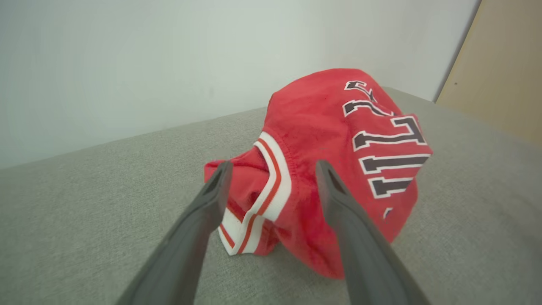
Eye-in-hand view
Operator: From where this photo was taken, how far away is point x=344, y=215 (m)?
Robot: about 0.076 m
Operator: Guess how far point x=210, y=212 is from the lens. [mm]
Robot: about 81 mm
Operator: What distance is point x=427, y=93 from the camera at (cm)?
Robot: about 101.8 cm
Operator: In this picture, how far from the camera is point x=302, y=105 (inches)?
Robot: about 7.1 in
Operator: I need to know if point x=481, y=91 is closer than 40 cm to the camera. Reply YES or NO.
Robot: NO
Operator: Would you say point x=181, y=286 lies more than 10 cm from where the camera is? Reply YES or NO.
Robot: NO
